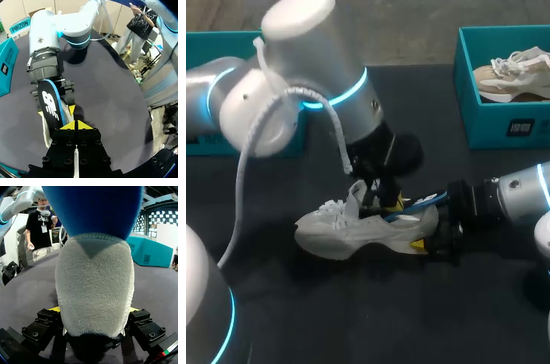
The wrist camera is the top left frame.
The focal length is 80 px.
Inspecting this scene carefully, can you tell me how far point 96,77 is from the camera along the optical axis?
13.17 inches

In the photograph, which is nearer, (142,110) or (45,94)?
(45,94)

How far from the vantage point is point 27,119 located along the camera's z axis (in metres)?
0.214

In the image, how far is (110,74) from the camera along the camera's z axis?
0.357m

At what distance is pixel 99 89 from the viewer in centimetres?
31.5

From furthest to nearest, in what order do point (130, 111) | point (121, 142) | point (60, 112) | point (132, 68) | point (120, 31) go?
1. point (120, 31)
2. point (132, 68)
3. point (130, 111)
4. point (121, 142)
5. point (60, 112)

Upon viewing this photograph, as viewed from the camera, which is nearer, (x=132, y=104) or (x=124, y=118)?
(x=124, y=118)

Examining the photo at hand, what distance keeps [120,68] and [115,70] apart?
0.041 metres

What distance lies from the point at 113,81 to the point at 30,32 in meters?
0.369

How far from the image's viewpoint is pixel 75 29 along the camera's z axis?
176 mm

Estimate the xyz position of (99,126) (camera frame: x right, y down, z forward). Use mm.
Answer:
(41, 134, 255)

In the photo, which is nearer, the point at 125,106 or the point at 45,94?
the point at 45,94

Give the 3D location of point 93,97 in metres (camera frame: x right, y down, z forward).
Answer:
(0.019, 0.032, 0.297)

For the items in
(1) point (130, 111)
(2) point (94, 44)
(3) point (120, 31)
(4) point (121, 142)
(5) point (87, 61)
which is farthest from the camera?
(3) point (120, 31)

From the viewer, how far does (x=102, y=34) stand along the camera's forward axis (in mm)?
1945

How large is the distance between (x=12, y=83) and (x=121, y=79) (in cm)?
54.5

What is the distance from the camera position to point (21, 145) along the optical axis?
0.159 m

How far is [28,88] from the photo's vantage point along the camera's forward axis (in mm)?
263

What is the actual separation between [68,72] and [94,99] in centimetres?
16.1

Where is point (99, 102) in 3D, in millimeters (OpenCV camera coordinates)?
(39, 51, 292)

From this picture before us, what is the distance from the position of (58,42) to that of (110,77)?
258 mm

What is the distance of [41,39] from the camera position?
0.146 meters

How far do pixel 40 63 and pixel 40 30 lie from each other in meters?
0.101
